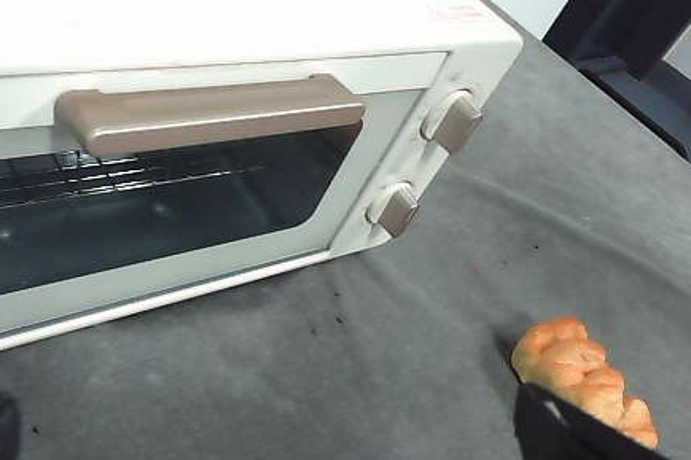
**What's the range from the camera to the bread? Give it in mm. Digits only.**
476

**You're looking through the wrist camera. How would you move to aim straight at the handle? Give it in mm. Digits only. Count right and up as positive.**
-25, 18

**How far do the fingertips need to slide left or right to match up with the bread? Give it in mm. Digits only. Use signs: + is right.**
203

